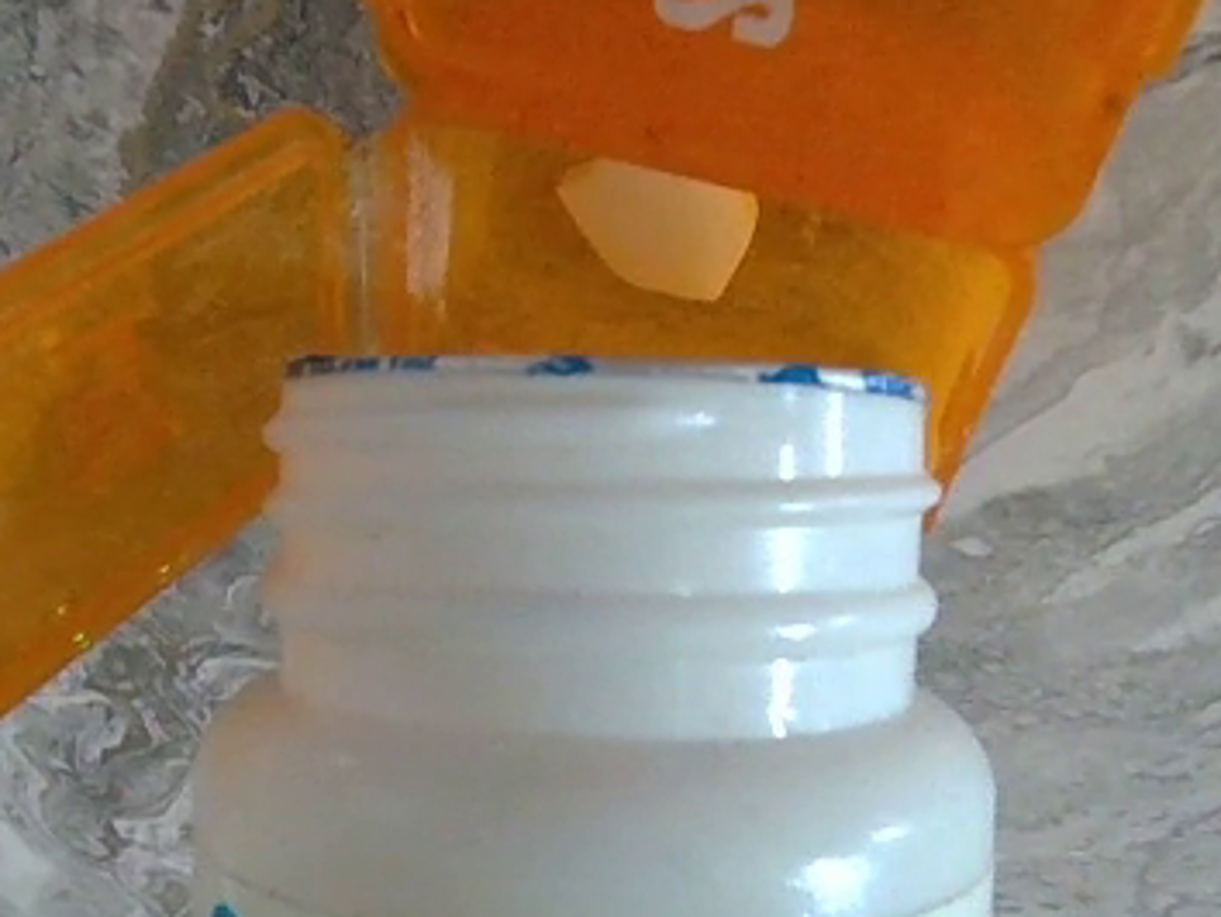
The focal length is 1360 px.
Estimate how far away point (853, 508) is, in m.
0.069
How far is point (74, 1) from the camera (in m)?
0.105
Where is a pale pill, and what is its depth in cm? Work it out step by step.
Position in the image: (657, 218)
Endpoints: (562, 208), (743, 253)
Span in pixels = sqrt((743 - 562)^2 + (253 - 208)^2) = 187 px
True span: about 1.1 cm
Distance from the camera = focal length * true span / span in pixels = 1360 * 1.1 / 187 = 8.0 cm
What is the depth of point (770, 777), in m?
0.066
